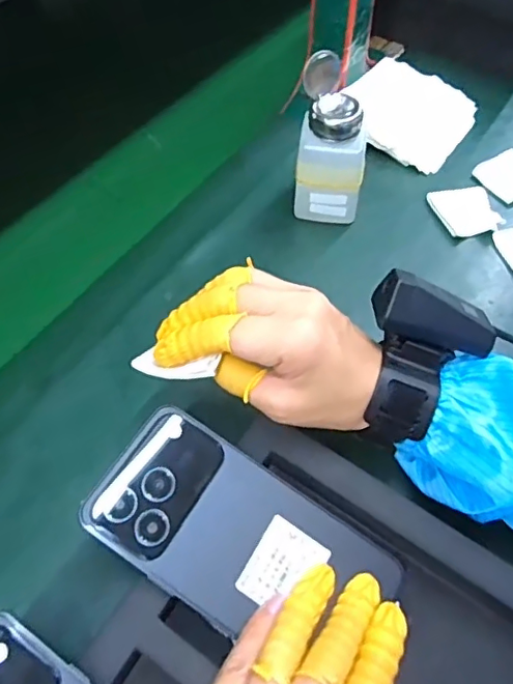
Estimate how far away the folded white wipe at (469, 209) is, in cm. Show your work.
Edge pixels: (432, 212), (498, 212)
Actual size ≈ 5.7 cm
Apparent size = 498 - 432 = 66 px
Focal length ≈ 590 px
Depth = focal length · actual size / apparent size = 590 · 5.7 / 66 = 51.0 cm
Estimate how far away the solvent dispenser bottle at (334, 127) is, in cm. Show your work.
Edge pixels: (336, 53), (324, 223)
Actual size ≈ 13.4 cm
Apparent size = √((336 - 324)² + (223 - 53)²) = 170 px
Depth = focal length · actual size / apparent size = 590 · 13.4 / 170 = 46.5 cm
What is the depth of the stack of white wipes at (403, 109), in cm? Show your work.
Edge pixels: (349, 85), (454, 150)
Actual size ≈ 12.2 cm
Apparent size = √((454 - 349)² + (150 - 85)²) = 123 px
Depth = focal length · actual size / apparent size = 590 · 12.2 / 123 = 58.5 cm
